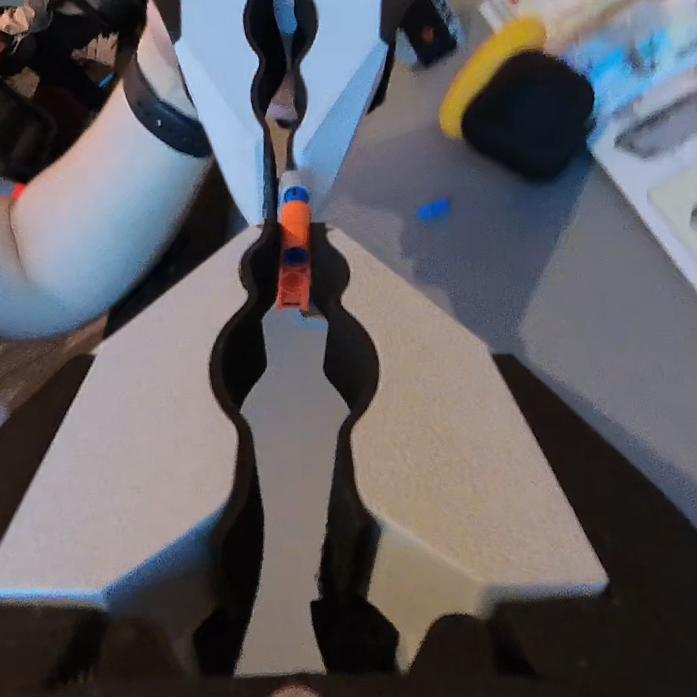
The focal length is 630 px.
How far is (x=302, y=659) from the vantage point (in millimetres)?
231

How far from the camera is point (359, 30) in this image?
17.1cm

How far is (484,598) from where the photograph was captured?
0.068 m

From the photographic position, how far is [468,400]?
0.294 ft

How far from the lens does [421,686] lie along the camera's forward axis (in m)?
0.056

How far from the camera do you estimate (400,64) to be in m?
0.437

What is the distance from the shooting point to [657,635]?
65mm
